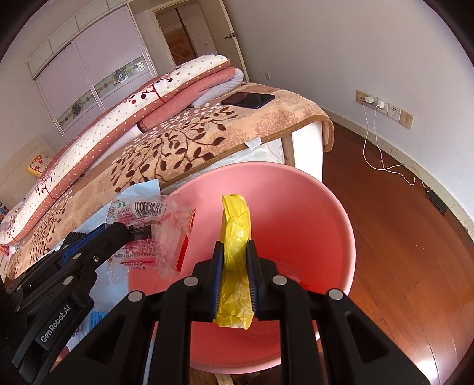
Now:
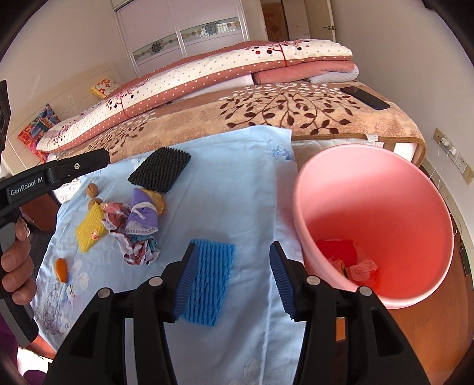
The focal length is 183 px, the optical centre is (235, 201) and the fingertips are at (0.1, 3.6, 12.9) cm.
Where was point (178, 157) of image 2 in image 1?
[79, 240]
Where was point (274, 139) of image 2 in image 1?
[141, 196]
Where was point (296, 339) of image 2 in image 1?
out of view
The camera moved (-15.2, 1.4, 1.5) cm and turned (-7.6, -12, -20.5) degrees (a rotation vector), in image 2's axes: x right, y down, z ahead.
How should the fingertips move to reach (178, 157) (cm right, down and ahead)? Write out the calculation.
In image 1: (79, 240)
Lens distortion: too large to triangulate
Depth by eye ≈ 30.5 cm
Right of the camera ≈ -10.1 cm
Down from the camera ≈ -7.7 cm
Offset = (right, down, depth) - fingertips = (-10.1, -7.7, 30.5) - (0.1, 3.6, 12.9) = (-10.2, -11.3, 17.6) cm
Between the fingers? no
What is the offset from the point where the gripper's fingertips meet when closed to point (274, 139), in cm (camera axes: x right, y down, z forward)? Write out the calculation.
In image 1: (141, 196)
Lens distortion: too large to triangulate
Depth by eye ≈ 29.7 cm
Right of the camera ≈ 6.7 cm
Down from the camera ≈ -10.7 cm
Offset = (right, down, depth) - fingertips = (6.7, -10.7, 29.7) - (0.1, 3.6, 12.9) = (6.6, -14.3, 16.8) cm
Between the fingers? no
